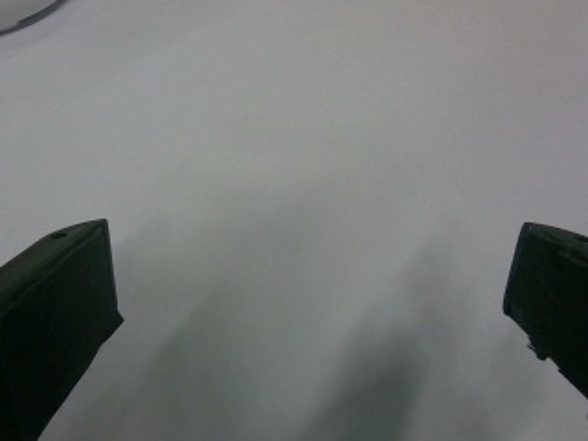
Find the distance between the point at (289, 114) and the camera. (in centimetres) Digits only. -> 16.5
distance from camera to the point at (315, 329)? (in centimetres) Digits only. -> 12.2
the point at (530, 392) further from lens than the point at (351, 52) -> No.
